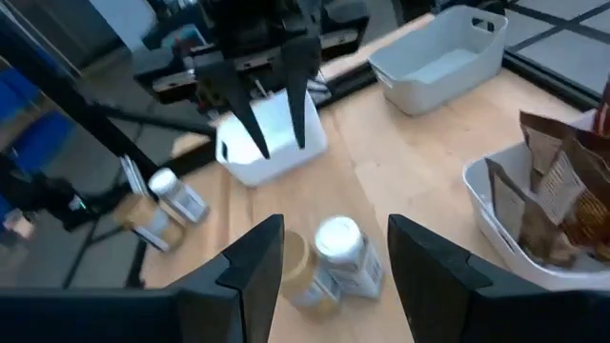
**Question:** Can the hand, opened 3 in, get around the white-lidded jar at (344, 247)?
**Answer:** yes

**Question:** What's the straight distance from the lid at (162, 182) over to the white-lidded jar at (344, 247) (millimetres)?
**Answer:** around 362 mm

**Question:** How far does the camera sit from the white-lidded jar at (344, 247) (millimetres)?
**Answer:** around 289 mm

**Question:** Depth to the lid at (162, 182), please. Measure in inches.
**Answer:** around 20.3 in

